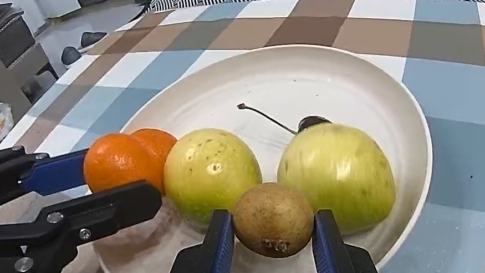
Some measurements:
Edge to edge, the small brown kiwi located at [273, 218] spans 1.2 inches.
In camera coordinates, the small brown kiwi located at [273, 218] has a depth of 4.4 inches.
